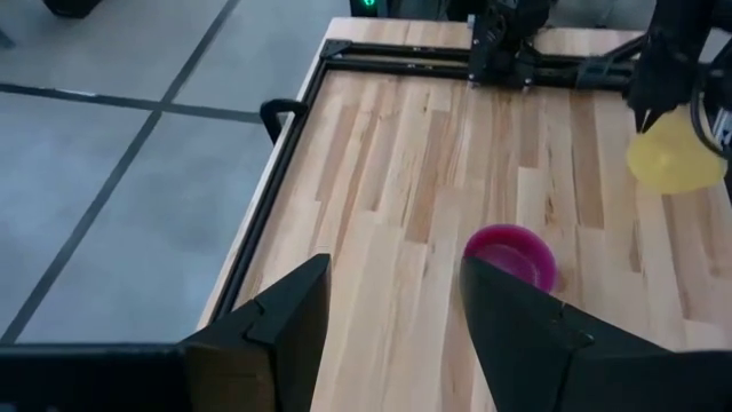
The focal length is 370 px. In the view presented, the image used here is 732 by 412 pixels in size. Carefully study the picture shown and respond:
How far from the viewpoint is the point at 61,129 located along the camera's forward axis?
7.148 feet

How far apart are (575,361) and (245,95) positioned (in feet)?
7.77

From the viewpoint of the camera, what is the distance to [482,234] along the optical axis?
54.6 centimetres

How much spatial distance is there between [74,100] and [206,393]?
2999 millimetres

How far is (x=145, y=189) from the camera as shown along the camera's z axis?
6.152 ft

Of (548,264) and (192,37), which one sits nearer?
(548,264)

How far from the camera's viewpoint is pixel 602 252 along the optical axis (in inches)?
22.32

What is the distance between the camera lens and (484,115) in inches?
28.78

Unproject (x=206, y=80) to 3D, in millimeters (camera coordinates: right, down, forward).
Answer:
(-1011, -801, 2299)

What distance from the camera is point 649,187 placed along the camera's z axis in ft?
2.02

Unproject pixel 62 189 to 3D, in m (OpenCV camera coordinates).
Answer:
(-1.614, -0.104, 1.931)

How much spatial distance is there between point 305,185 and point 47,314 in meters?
1.62

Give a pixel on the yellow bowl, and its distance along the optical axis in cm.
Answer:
(675, 159), 53.4 cm

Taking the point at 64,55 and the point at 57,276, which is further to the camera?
the point at 64,55

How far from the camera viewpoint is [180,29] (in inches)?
103.17

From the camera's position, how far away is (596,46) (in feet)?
2.56

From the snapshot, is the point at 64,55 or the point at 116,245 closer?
the point at 116,245

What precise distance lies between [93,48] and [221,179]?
1716 mm
